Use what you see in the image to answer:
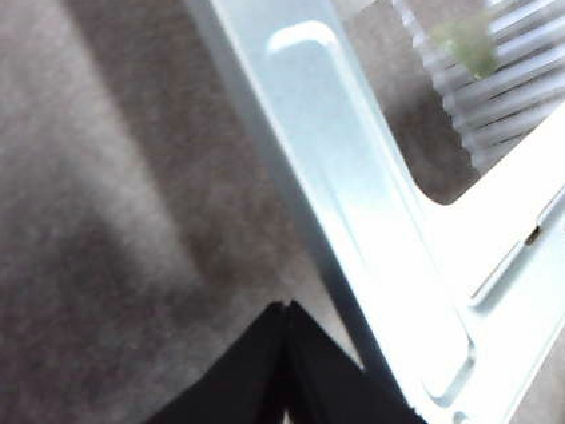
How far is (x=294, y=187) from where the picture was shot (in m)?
0.099

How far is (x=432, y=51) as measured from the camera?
23.9 cm

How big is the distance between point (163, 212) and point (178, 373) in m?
0.037

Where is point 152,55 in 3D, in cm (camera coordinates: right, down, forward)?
(-3.2, -3.9, 14.9)

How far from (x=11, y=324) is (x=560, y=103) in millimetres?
167

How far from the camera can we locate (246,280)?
155 millimetres

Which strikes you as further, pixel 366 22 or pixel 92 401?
pixel 366 22

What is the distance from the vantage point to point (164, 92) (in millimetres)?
149

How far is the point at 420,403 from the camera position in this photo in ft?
0.346

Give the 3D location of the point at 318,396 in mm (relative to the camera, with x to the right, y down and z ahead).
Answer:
(5, 27, 90)

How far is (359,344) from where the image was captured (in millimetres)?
105

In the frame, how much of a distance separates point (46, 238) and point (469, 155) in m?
0.172

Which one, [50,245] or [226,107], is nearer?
[50,245]

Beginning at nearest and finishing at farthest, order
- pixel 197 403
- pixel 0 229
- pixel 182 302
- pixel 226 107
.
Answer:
pixel 197 403, pixel 0 229, pixel 182 302, pixel 226 107

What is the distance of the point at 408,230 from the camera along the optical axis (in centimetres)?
11.5

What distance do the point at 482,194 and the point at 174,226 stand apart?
2.87 inches

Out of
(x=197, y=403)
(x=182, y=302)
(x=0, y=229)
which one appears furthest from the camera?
(x=182, y=302)

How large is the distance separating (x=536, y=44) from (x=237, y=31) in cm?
23.7

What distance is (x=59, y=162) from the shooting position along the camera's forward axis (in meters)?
0.128

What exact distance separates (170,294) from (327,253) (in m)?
0.052

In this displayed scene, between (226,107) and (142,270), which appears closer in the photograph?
(142,270)

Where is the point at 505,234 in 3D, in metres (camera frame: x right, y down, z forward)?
(0.053, 0.005, 0.143)

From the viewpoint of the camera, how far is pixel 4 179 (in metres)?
0.120
